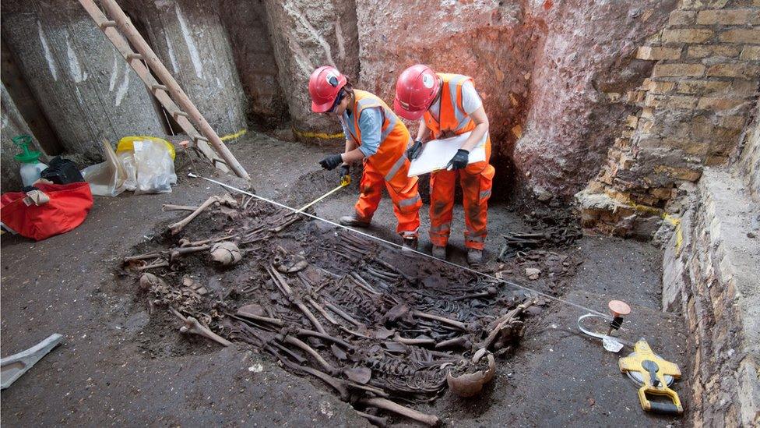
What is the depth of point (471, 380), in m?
2.402
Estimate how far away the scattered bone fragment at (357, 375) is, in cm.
278.3
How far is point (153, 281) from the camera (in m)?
3.377
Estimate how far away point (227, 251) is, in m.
3.872
